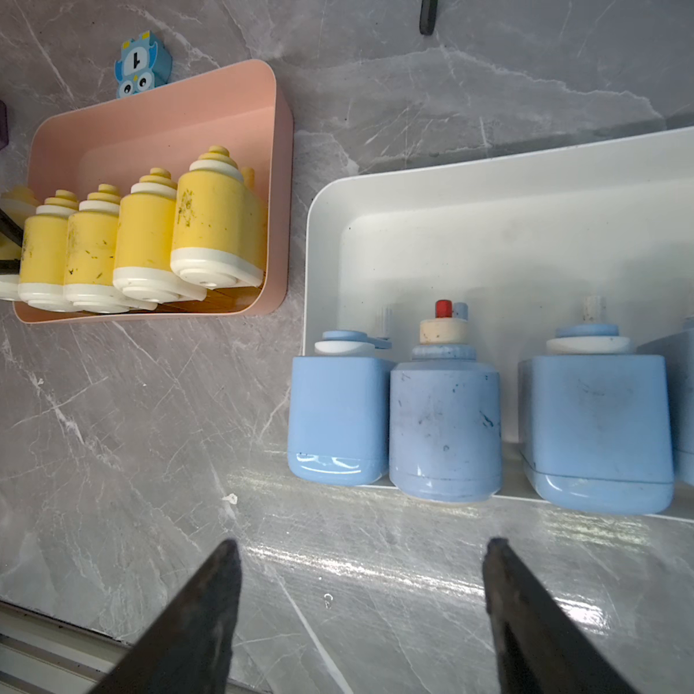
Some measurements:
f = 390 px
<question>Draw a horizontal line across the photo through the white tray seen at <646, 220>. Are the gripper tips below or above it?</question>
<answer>The gripper tips appear below the white tray seen at <646, 220> in the photo.</answer>
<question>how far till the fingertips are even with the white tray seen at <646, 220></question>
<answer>0.182 metres or so.</answer>
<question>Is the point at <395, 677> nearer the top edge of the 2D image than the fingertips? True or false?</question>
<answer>False.</answer>
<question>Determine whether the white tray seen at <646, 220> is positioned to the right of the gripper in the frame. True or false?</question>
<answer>True.</answer>
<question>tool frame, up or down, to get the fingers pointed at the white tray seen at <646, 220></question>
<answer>It's up in the gripper's frame.</answer>
